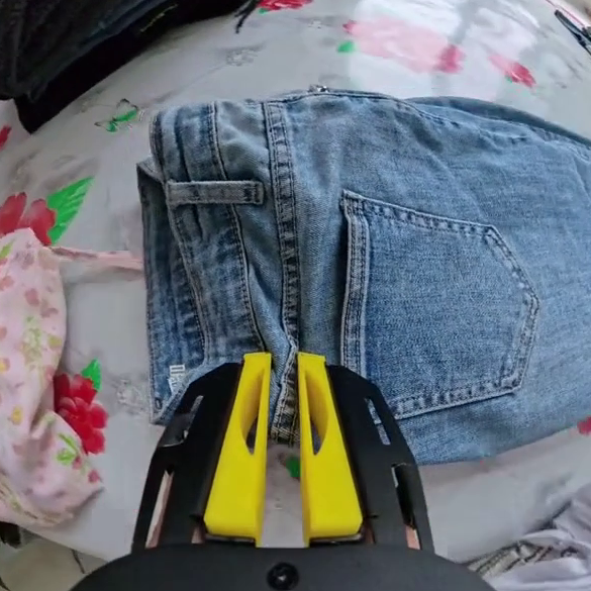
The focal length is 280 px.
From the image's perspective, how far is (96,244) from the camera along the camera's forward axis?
0.666ft

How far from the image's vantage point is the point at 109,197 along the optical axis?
0.215 meters

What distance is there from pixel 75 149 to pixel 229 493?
33.9cm

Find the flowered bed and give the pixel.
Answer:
(408, 14)

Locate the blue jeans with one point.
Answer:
(447, 267)

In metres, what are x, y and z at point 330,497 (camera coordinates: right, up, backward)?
(0.009, -0.050, -0.059)

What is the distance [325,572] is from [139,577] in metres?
0.038

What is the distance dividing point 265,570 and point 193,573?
1.5 centimetres

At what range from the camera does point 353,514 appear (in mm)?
55

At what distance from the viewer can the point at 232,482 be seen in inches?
2.41

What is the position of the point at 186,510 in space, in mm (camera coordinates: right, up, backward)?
(-27, -51, -53)

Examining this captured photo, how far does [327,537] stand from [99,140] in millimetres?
346

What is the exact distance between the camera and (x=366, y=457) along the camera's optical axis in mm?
70

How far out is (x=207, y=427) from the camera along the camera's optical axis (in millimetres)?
78

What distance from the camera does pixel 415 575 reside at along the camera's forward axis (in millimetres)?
35

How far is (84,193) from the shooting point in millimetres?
217
